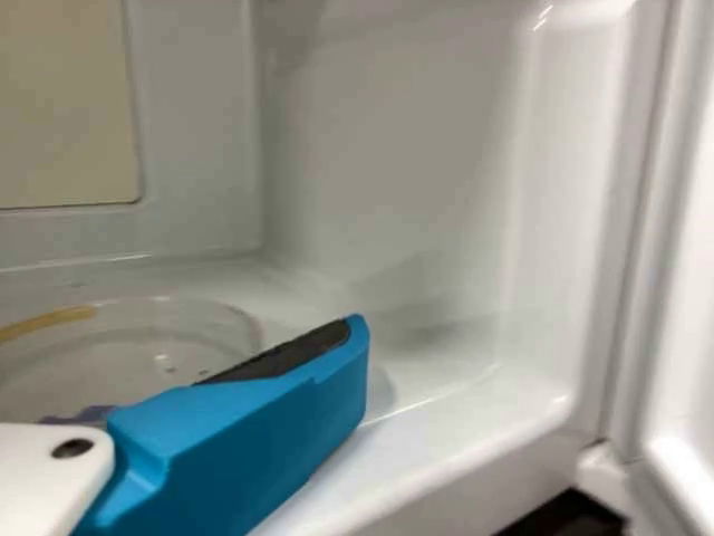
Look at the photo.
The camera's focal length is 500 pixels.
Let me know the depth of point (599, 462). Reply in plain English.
Seen from the camera, point (599, 462) lies at a depth of 145mm.
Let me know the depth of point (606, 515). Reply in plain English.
Point (606, 515) is at a depth of 145mm.
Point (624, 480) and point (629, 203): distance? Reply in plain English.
The Euclidean distance from point (624, 480) to point (629, 203) measures 75mm.
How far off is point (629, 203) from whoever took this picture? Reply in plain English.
Point (629, 203) is at a depth of 125mm.
